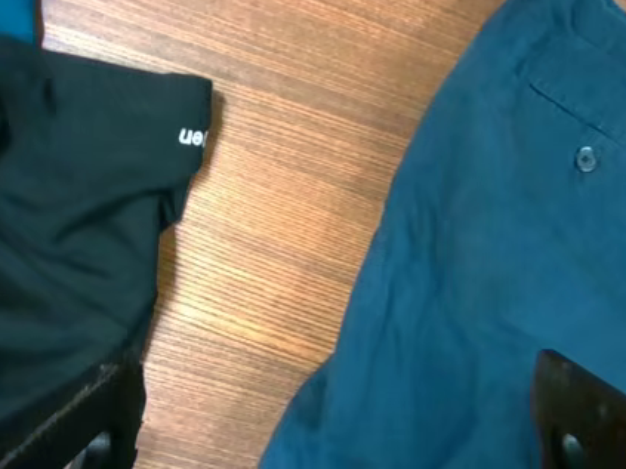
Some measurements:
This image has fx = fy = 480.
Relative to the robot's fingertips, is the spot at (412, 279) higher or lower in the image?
Higher.
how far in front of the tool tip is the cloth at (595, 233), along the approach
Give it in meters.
0.179
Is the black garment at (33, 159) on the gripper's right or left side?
left
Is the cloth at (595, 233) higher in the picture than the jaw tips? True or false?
True.
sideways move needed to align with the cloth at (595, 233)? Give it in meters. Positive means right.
0.153
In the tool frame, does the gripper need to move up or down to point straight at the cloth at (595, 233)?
down
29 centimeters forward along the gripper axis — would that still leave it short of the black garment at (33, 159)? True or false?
False.
